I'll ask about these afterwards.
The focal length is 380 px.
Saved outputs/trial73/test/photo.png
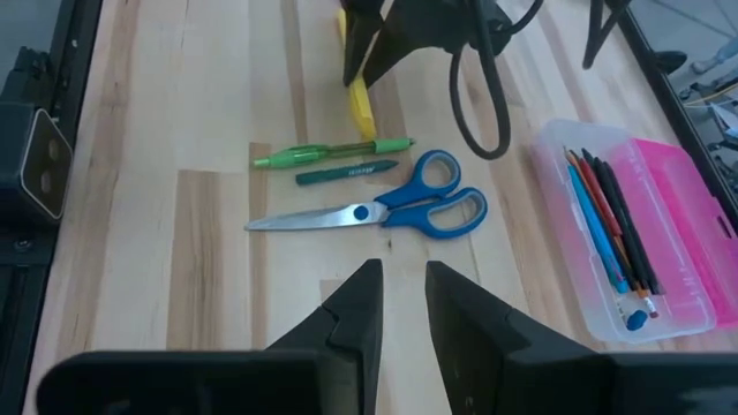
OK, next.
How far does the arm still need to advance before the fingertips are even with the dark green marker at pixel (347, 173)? Around 17.9cm to go.
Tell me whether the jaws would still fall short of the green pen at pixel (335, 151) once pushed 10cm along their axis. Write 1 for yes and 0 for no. 1
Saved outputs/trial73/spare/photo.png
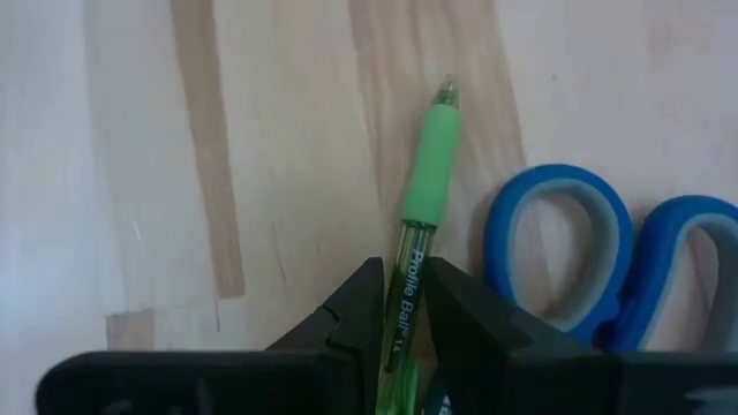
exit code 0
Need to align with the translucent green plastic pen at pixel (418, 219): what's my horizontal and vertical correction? Roughly 0.2cm to the right and 1.8cm up.
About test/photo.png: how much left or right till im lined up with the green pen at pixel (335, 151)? 3.7cm to the left or so.
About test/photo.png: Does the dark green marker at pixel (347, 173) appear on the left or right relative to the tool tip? I'd say left.
